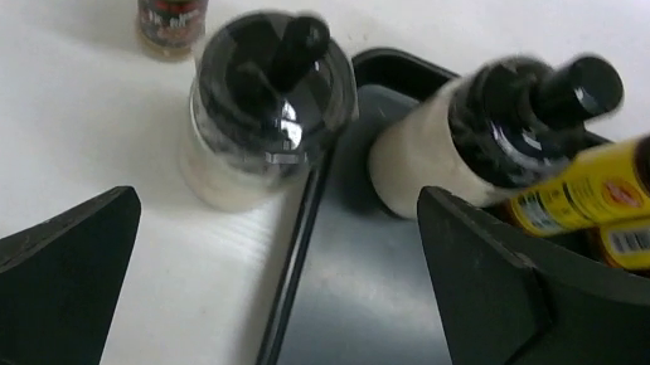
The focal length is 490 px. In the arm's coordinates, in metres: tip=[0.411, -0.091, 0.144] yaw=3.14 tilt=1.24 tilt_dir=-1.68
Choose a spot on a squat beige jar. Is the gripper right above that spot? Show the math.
Squat beige jar: pixel (263, 118)
Spot straight below the gripper: (210, 251)
Error right in the picture ≈ 0.001 m
Error up in the picture ≈ 0.033 m
Picture right, in the arm's axes = (cos(yaw), sin(yaw)) = (cos(3.14), sin(3.14)) = (-1.000, 0.002)
Picture up, in the arm's axes = (-sin(yaw), cos(yaw)) = (-0.002, -1.000)
Move = error right × picture right + error up × picture up = 0.001 × (-1.000, 0.002) + 0.033 × (-0.002, -1.000) = (-0.001, -0.033) m
New position = tip + move = (0.411, -0.091) + (-0.001, -0.033) = (0.410, -0.124) m
Distance to move = √((-0.001)² + (-0.033)²) = 0.033 m
Lined up (within 0.02 m)? 0.033 ≥ 0.02, so no
